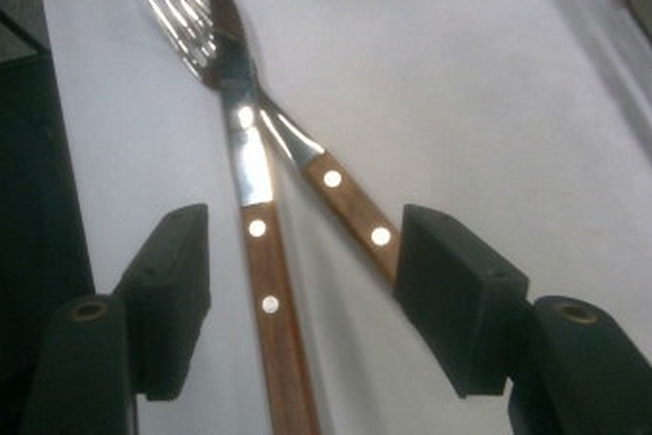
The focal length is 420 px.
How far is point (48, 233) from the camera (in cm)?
18.3
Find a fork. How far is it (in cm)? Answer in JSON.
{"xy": [182, 10], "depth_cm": 18.6}
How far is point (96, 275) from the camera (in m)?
0.161
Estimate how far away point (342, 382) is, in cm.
14.7
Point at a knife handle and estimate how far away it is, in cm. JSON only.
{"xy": [290, 393], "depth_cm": 13.8}
